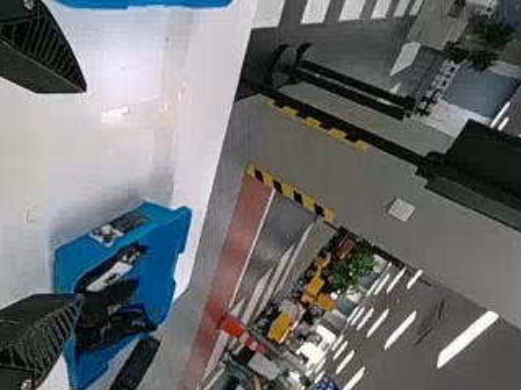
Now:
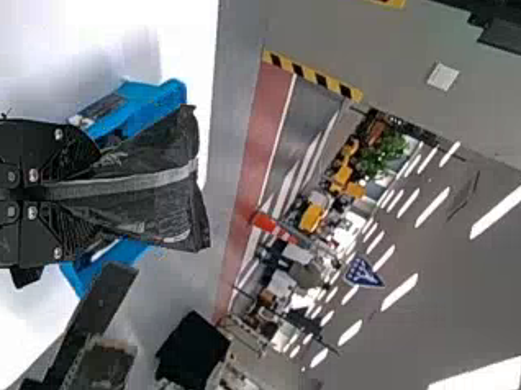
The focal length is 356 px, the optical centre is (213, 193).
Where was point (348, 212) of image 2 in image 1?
[318, 325]
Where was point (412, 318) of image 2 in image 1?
out of view
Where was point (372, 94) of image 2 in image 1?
[342, 215]
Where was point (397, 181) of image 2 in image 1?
[367, 298]
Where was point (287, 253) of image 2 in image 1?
[254, 364]
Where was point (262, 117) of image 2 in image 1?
[242, 223]
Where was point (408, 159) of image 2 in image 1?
[378, 277]
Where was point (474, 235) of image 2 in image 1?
[440, 363]
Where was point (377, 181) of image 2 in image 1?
[348, 295]
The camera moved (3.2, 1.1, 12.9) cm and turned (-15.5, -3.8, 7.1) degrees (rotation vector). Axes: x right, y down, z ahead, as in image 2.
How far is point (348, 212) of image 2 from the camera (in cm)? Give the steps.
In image 1: (318, 325)
Lens distortion: small
Without the rotation = (318, 325) rotated by (15.5, 3.8, -7.1) degrees = (347, 210)
Disparity in y = 210 - 212 = -2 px, too small to triangulate
Depth by eye ~ 863.5 cm
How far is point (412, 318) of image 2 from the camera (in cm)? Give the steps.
In image 1: out of view, so can't triangulate
Depth by eye ~ 448.0 cm
